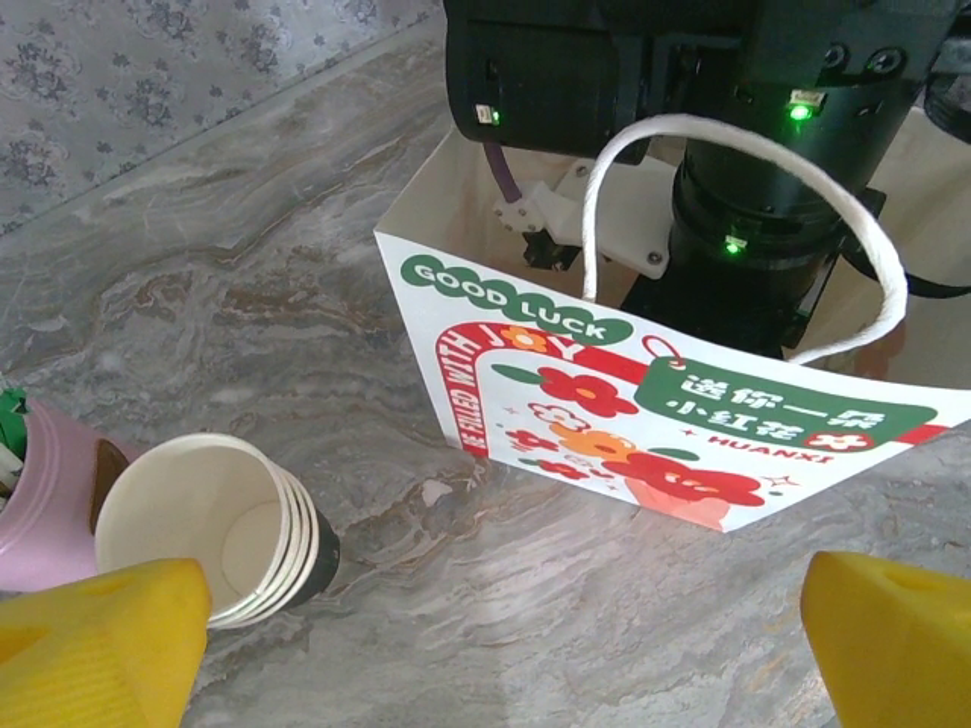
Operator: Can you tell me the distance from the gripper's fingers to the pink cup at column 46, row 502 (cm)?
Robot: Around 31.2 cm.
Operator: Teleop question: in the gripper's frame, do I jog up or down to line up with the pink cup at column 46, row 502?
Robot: Down.
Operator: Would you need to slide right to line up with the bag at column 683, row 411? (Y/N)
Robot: Y.
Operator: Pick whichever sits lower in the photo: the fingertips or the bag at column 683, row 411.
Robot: The fingertips.
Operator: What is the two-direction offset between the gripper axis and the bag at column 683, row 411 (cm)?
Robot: Right 8.0 cm and down 5.9 cm.
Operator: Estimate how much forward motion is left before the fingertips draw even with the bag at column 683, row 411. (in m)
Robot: Around 0.158 m.
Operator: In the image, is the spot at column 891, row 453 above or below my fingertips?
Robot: Above.
